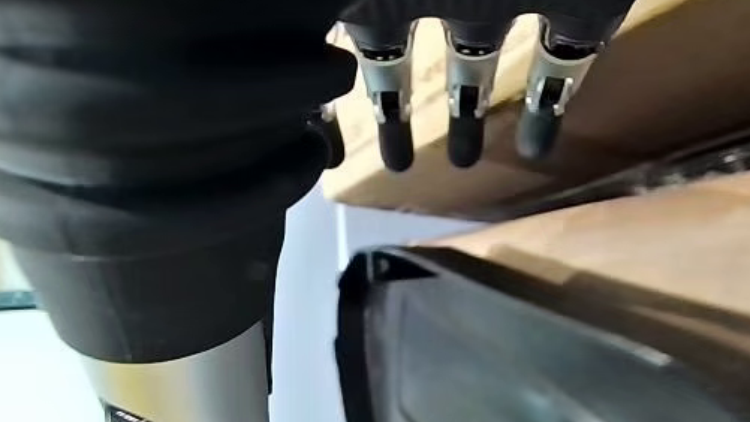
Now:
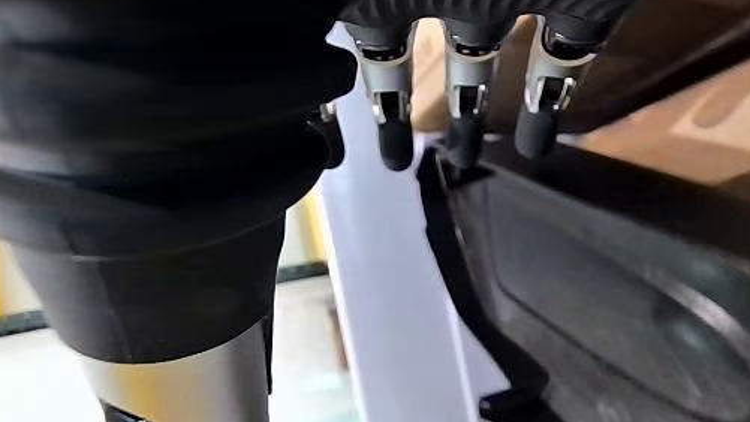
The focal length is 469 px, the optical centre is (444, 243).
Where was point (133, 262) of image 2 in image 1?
on the gripper
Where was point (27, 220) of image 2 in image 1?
on the gripper
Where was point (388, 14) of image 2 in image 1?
on the gripper
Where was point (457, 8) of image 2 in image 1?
on the gripper
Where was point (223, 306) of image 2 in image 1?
on the gripper
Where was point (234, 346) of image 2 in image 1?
on the gripper
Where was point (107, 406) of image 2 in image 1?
on the gripper
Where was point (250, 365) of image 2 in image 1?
on the gripper
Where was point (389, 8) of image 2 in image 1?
on the gripper
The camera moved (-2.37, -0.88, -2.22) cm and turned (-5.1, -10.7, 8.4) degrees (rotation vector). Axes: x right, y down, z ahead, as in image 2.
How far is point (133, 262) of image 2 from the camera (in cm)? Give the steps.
Same point in image 1: it moves with the camera, so can't triangulate
Depth ≈ 5.8 cm
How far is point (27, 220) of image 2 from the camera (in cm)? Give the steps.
Same point in image 1: it moves with the camera, so can't triangulate
Depth ≈ 5.0 cm
